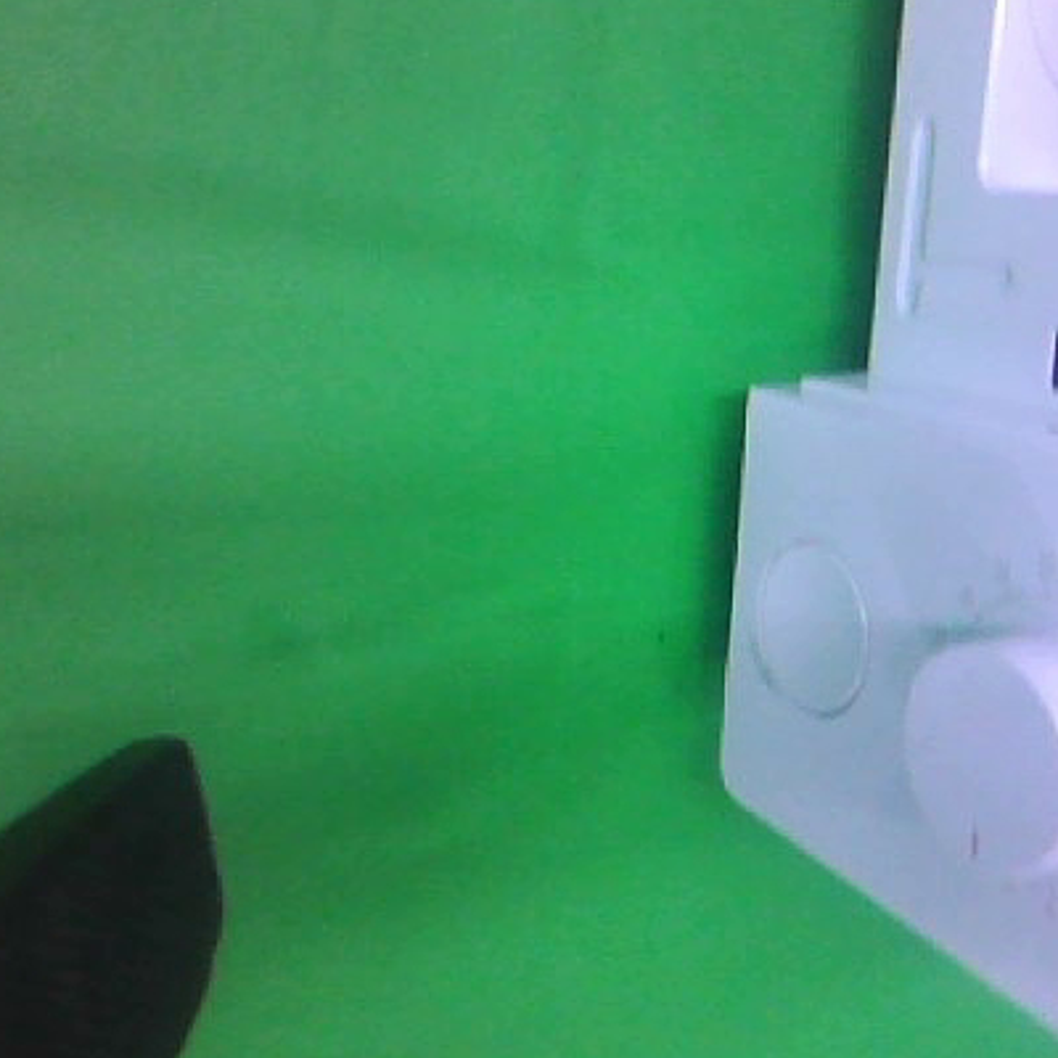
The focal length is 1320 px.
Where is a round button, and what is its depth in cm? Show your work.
Pixel: (1019, 726)
Edges: (1022, 638), (1022, 871)
Size in the image = 871 - 638 = 233 px
Actual size: about 3.6 cm
Depth = focal length * actual size / size in the image = 1320 * 3.6 / 233 = 20.4 cm
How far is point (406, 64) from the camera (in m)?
0.23
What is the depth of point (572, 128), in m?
0.25
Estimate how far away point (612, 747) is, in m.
0.30
